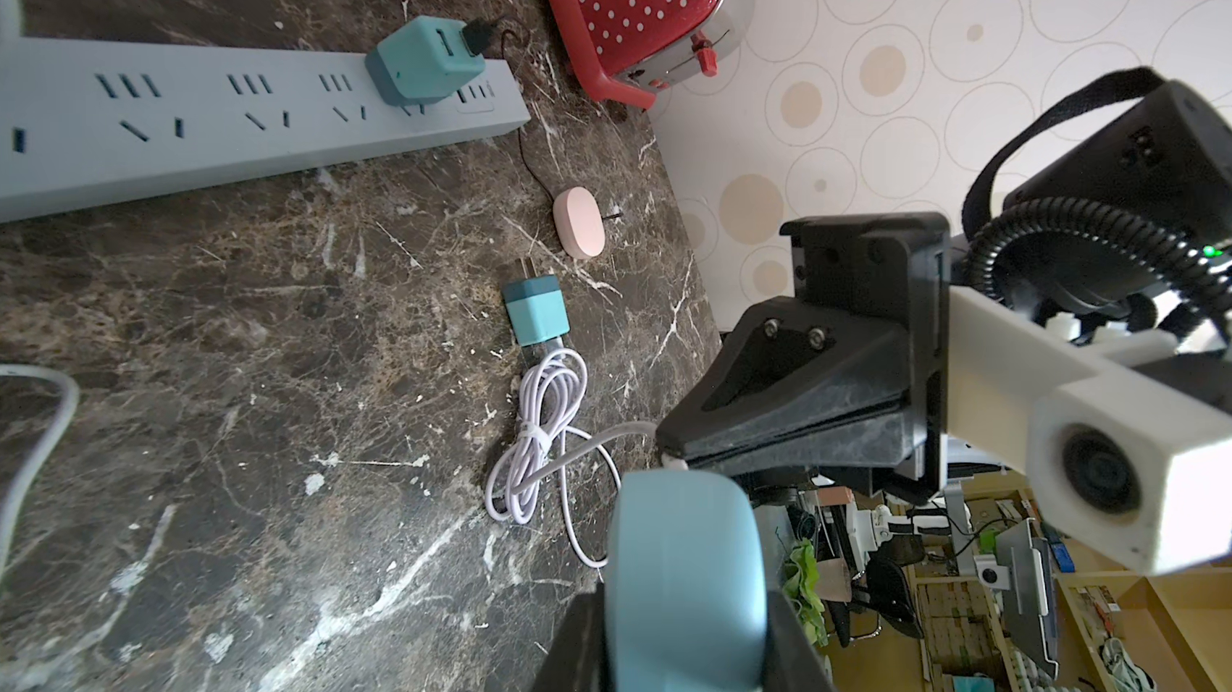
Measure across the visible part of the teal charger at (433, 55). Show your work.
Real span: about 5.4 cm
Opposite edges: (381, 93), (464, 34)
Span in pixels = sqrt((464 - 381)^2 + (93 - 34)^2) = 102 px
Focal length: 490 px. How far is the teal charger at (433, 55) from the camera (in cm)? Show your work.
Distance = focal length * real span / span in pixels = 490 * 5.4 / 102 = 25.9 cm
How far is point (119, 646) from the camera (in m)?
0.165
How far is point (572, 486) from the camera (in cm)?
39.4
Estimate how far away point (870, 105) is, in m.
0.686
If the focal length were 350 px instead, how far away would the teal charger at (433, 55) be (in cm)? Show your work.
Distance = focal length * real span / span in pixels = 350 * 5.4 / 102 = 18.5 cm
